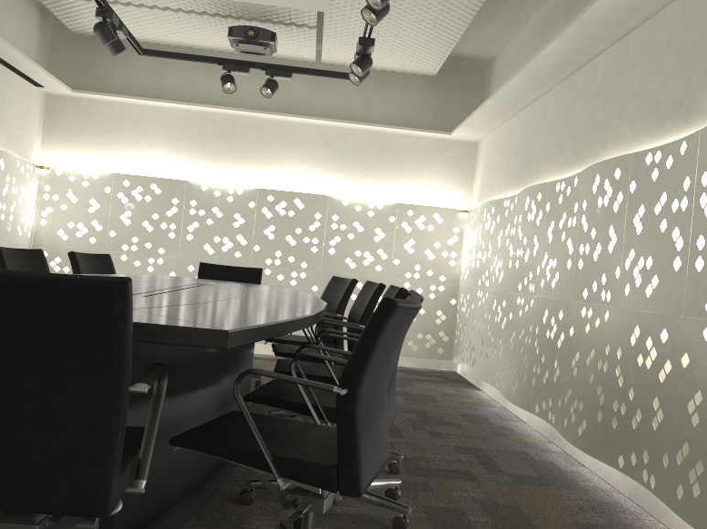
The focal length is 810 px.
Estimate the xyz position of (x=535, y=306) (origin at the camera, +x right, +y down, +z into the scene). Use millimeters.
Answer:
(1035, 237, 4546)

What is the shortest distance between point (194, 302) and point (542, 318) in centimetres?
235

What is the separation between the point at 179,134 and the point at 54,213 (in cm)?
122

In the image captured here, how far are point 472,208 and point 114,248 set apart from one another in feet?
10.0

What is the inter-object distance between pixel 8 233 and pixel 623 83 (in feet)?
15.2

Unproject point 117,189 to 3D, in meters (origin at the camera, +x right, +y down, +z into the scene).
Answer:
(-1.95, -0.63, 6.75)

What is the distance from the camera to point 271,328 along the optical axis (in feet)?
6.64

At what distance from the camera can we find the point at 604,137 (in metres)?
3.88

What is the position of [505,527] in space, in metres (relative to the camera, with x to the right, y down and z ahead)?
(0.51, 0.88, 2.68)

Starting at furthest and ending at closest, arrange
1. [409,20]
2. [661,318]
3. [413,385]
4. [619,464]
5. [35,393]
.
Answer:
[413,385] > [409,20] > [619,464] > [661,318] > [35,393]

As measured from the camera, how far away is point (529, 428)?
4565 millimetres

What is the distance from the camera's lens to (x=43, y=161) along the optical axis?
6.86 metres

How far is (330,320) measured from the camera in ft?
12.5

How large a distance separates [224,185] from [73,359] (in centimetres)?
542

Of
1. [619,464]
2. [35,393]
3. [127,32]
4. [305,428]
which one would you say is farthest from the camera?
[127,32]

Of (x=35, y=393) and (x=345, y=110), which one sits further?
(x=345, y=110)

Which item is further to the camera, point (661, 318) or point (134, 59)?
point (134, 59)

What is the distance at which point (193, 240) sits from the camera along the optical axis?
6.78 metres

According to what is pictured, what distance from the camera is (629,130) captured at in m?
3.58

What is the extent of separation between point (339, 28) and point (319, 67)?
129 cm

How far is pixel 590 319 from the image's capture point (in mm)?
3692

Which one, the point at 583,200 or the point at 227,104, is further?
the point at 227,104

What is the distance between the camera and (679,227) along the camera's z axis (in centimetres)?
283
